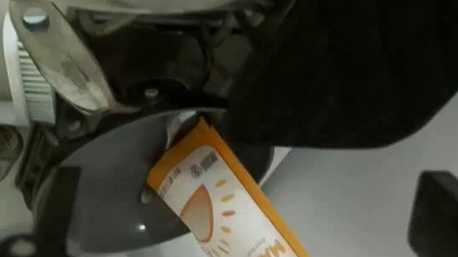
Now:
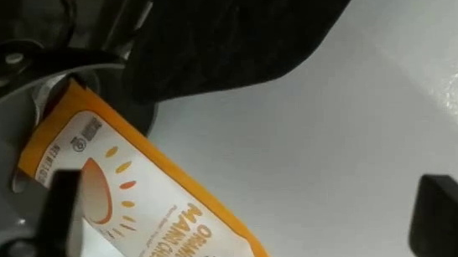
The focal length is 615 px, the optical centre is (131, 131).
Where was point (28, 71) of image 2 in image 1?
[160, 104]
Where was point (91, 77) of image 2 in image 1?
[217, 118]
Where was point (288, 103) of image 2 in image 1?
[410, 176]
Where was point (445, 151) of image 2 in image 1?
out of view
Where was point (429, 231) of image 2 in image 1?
on the gripper
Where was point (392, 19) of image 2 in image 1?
out of view
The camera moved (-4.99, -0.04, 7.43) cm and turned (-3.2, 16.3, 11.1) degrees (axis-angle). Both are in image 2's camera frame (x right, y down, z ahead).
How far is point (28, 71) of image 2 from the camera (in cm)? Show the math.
Match in image 1: (160, 104)
Lens distortion: small
With the camera's turn undone = (160, 104) rotated by (3.2, -16.3, -11.1) degrees = (-26, 80)
Parallax in x = -26 - 28 = -54 px
Pixels from centre = -26 - 131 = -157 px
Depth = (focal length · move right - pixels from centre · move ahead) / parallax = (615 · (-4.99) - (-157) · 7.43) / (-54) = (-3068.85 - (-1166.51)) / (-54) = -1902.34 / (-54) = 35.2 cm
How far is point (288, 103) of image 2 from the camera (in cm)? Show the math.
Match in image 1: (410, 176)
Lens distortion: small
With the camera's turn undone = (410, 176) rotated by (3.2, -16.3, -11.1) degrees = (219, 105)
Parallax in x = 219 - 288 = -69 px
Pixels from centre = 219 - 131 = 88 px
Depth = (focal length · move right - pixels from centre · move ahead) / parallax = (615 · (-4.99) - 88 · 7.43) / (-69) = (-3068.85 - 653.84) / (-69) = -3722.69 / (-69) = 54.0 cm
